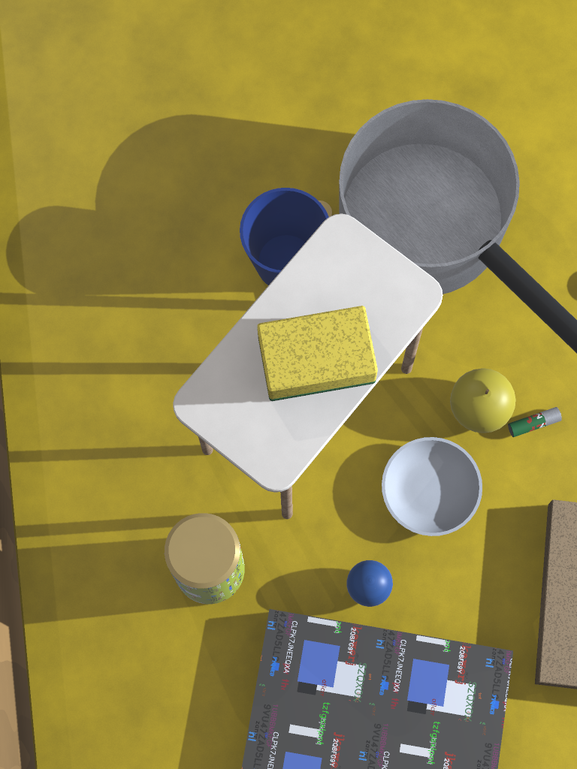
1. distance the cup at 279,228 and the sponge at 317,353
1.0 ft
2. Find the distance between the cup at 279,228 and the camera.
4.9 ft
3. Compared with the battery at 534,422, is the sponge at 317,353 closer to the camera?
Yes
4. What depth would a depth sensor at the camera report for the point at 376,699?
4.5 ft
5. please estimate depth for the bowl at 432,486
4.8 ft
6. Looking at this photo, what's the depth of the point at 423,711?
4.5 ft
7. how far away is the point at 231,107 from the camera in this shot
5.1 ft
